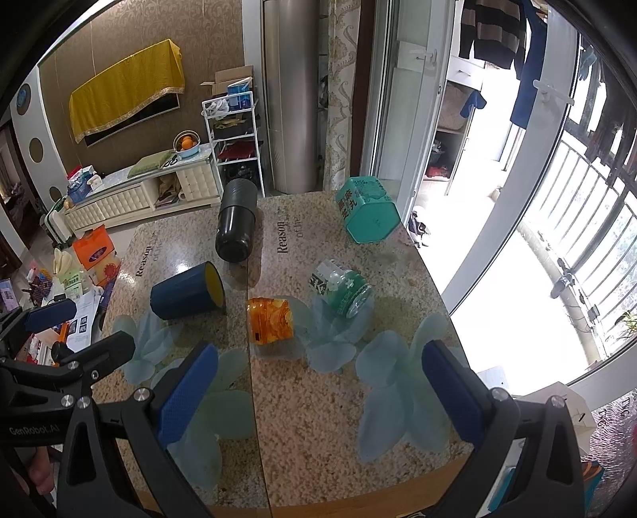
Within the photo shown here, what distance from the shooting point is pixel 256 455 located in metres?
0.24

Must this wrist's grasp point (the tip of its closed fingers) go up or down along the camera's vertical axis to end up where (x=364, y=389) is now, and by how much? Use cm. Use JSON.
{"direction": "down", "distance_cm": 12.1}

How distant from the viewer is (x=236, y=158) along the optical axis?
146.7 centimetres

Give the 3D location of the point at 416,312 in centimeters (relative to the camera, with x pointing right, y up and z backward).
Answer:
(15.3, -6.5, -37.2)

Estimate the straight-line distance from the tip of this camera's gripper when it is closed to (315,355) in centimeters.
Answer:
21.5

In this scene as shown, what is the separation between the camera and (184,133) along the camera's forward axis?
1.34 m

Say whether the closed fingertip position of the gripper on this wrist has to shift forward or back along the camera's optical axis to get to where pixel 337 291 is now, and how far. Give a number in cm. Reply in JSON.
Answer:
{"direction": "forward", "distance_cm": 20.0}

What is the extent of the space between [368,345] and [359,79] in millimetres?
1432

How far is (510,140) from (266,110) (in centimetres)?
212.1

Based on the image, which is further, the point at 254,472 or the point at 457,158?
the point at 457,158

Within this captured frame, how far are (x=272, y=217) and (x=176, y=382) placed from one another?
18.18 inches

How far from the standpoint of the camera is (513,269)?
56.58 inches

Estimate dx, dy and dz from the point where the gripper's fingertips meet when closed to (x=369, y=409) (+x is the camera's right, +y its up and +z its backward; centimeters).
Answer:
(6.2, -14.4, -15.2)

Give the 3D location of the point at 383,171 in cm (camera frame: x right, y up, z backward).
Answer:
(46.1, 73.5, -165.7)

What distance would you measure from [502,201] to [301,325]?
58.2cm

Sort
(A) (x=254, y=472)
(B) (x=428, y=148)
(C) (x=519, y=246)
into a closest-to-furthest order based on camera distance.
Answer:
(A) (x=254, y=472) < (B) (x=428, y=148) < (C) (x=519, y=246)

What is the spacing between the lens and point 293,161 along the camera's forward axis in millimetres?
1551

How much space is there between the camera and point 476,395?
6.5 centimetres

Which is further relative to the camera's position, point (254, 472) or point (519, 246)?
point (519, 246)

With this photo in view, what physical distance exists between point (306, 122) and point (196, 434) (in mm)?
1626

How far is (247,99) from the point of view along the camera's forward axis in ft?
3.79

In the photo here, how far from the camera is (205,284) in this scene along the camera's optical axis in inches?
12.39

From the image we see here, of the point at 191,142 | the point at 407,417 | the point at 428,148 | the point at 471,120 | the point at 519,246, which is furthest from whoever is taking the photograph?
the point at 519,246

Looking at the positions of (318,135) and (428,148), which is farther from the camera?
(318,135)

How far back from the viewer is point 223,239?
38.2cm

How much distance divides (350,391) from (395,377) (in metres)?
0.07

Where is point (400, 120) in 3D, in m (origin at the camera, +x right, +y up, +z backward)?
(0.518, 0.989, -1.313)
